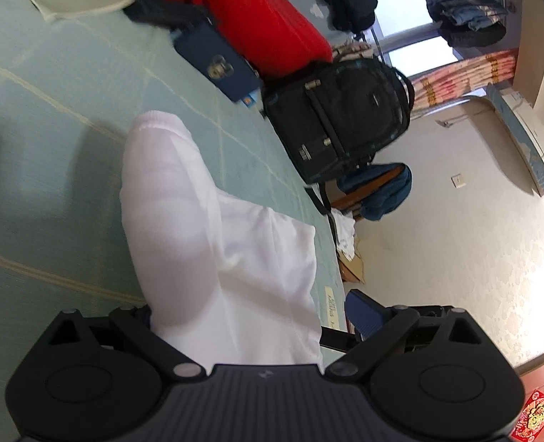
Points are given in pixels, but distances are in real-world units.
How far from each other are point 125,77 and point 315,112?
54.2 cm

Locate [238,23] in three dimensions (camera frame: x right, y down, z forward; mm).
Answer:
(-76, -470, 503)

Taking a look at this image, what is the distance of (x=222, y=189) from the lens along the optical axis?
37.3 centimetres

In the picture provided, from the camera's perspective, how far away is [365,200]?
1.420 metres

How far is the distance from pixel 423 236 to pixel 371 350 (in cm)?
175.5

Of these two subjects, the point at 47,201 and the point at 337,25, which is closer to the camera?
the point at 47,201

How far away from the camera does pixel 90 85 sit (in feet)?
0.682

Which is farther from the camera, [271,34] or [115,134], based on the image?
[271,34]

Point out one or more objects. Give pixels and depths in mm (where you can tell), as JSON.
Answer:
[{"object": "black backpack", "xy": [340, 117], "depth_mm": 692}, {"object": "white garment", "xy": [211, 238]}, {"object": "pale green bed sheet", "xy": [54, 149], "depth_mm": 160}]

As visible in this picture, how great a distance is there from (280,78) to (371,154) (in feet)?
1.194

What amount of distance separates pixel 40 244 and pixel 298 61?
773 mm

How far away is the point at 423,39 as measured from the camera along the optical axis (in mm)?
2144

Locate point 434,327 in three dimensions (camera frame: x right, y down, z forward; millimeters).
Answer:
(59, 38, 78)

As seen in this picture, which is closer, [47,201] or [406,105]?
[47,201]

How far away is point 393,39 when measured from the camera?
2.228m

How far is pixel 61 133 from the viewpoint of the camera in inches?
6.65

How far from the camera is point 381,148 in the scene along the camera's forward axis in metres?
0.749

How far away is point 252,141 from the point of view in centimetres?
53.5
